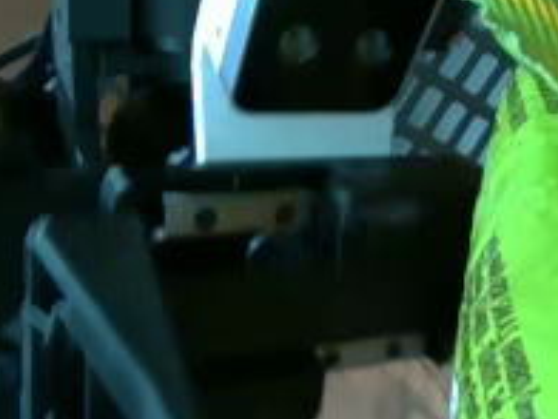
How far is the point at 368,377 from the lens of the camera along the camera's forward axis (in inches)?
29.25

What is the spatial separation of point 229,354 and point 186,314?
0.015 meters

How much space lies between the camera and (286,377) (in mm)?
242

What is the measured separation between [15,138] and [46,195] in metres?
0.018

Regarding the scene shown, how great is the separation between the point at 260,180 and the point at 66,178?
0.067m

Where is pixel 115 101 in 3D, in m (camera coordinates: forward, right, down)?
(0.289, -0.047, -0.032)

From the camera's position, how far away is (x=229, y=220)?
0.764 feet

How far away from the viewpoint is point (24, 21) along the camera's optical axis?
31.98 inches

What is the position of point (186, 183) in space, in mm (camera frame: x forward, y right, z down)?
(232, -21, -6)

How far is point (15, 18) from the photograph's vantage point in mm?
810

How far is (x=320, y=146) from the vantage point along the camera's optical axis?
0.238 m

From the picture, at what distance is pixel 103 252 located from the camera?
0.196 metres

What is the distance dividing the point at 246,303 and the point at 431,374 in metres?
0.467

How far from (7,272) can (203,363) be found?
2.98 inches

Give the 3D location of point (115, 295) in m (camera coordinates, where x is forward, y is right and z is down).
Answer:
(0.186, -0.030, 0.016)

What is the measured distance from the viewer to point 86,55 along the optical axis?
28.2 cm

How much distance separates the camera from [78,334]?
0.598 feet
